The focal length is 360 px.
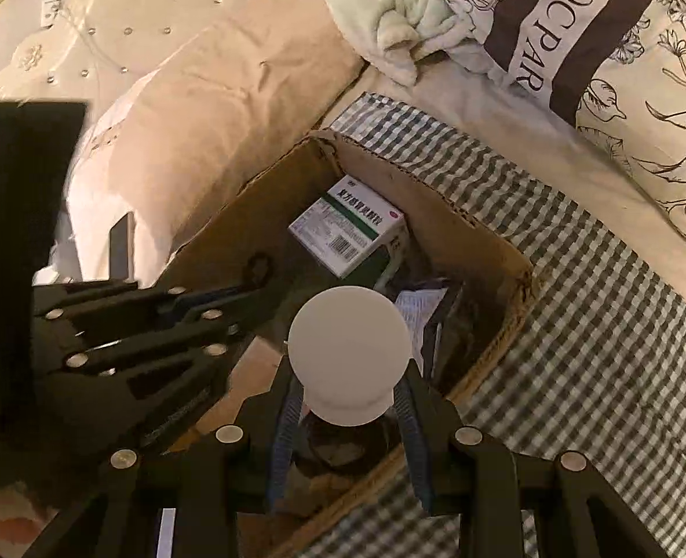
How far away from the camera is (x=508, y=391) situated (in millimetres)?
300

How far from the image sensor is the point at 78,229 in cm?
64.8

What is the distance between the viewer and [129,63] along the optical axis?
79.5 centimetres

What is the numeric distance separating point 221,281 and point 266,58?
0.36 meters

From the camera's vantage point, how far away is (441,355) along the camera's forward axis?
0.840 ft

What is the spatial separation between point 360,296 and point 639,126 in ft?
1.16

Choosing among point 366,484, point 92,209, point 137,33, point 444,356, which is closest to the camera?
point 366,484

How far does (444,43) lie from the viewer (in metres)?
0.43

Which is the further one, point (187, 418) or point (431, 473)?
point (187, 418)

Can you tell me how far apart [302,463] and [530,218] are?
335mm

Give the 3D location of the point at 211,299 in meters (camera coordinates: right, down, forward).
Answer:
(-0.061, 0.009, 0.160)

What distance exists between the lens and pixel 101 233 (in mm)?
587

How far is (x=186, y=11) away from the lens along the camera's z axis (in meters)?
0.80

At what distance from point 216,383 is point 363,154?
0.711 ft

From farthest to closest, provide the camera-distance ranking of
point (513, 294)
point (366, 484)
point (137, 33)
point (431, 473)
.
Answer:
point (137, 33) → point (513, 294) → point (366, 484) → point (431, 473)

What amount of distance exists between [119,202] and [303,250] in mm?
452

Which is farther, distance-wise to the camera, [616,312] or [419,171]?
[419,171]

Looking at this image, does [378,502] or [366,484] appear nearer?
[366,484]

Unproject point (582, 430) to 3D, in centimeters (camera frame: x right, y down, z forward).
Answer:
(22.5, 14.3, 26.1)

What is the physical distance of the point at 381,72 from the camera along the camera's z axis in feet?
1.72

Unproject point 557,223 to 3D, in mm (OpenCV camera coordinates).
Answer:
(235, -61, 341)

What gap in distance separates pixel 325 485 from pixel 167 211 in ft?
1.15

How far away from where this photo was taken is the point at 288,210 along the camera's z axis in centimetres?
33.0
